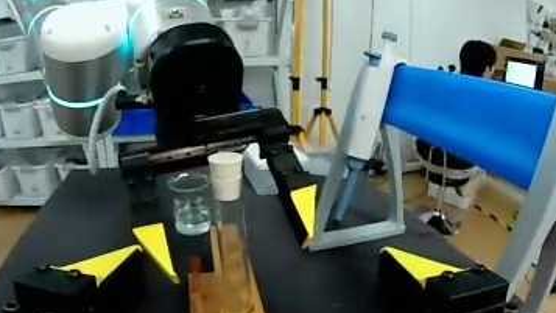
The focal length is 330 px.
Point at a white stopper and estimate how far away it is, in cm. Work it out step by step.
Position in the image: (223, 162)
Endpoints: (225, 153), (225, 200)
Span in the image = 200 - 153 = 47 px
True span ≈ 2.9 cm
Depth = focal length × true span / span in the image = 330 × 2.9 / 47 = 20.4 cm
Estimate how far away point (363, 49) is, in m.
2.568
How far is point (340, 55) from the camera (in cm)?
254.1
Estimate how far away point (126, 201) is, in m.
0.592
